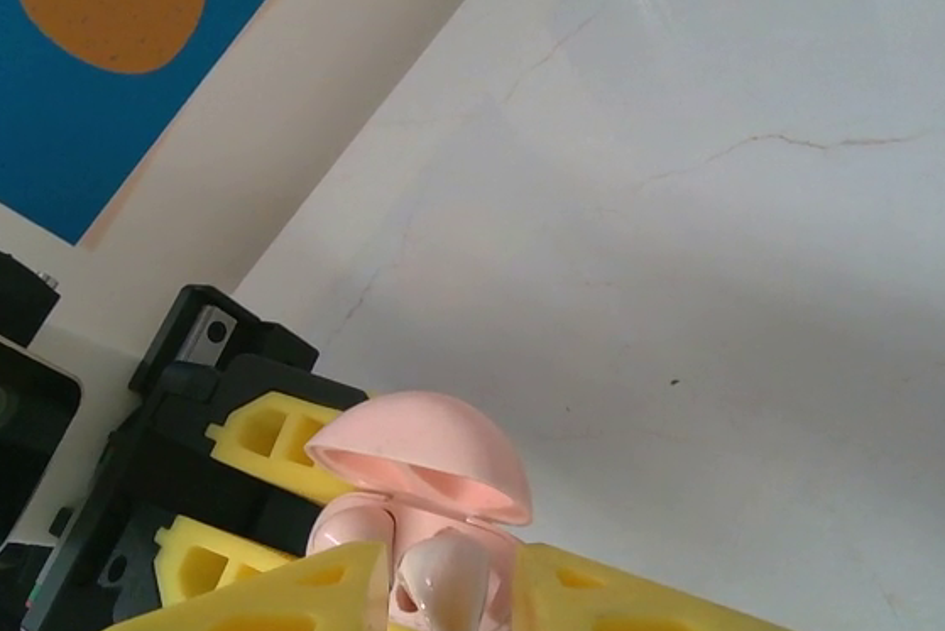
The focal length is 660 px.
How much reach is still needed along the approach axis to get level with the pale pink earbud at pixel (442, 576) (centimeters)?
0.7
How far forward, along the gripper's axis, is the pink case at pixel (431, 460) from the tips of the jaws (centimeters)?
2.1
